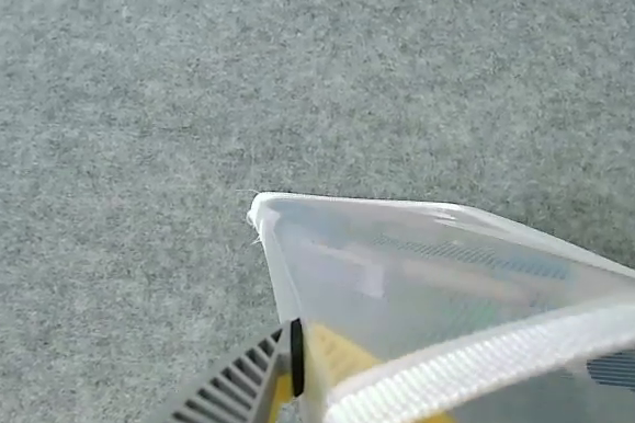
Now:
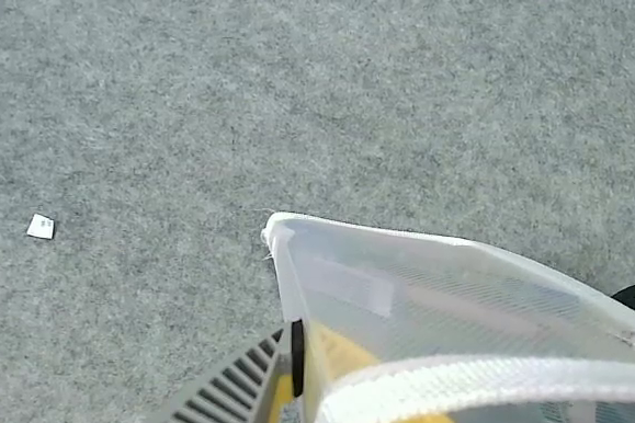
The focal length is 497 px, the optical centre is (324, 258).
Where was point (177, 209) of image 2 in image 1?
[61, 270]
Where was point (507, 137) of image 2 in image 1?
[353, 86]
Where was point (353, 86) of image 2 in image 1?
[191, 89]
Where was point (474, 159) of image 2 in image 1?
[330, 118]
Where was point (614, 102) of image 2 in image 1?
[442, 17]
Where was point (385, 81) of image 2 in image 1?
[221, 74]
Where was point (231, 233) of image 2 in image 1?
[123, 273]
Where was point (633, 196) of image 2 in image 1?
[487, 98]
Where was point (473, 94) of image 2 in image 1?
[308, 57]
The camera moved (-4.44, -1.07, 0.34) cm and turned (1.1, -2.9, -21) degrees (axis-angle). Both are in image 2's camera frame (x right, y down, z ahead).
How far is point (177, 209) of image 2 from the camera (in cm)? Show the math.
In image 1: (61, 270)
Lens distortion: small
Corrected for the turn = (61, 270) rotated by (-1.1, 2.9, 21) degrees = (103, 191)
Shift in x = 103 - 177 = -74 px
Pixels from centre = 103 - 324 = -221 px
Depth = (focal length · move right - pixels from centre · move ahead) / shift = (497 · (-4.44) - (-221) · 0.34) / (-74) = (-2206.68 - (-75.14)) / (-74) = -2131.54 / (-74) = 28.8 cm
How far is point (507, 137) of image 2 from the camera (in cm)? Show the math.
In image 1: (353, 86)
Lens distortion: small
Corrected for the turn = (353, 86) rotated by (-1.1, 2.9, 21) degrees = (436, 122)
Shift in x = 436 - 507 = -71 px
Pixels from centre = 436 - 324 = 112 px
Depth = (focal length · move right - pixels from centre · move ahead) / shift = (497 · (-4.44) - 112 · 0.34) / (-71) = (-2206.68 - 38.08) / (-71) = -2244.76 / (-71) = 31.6 cm
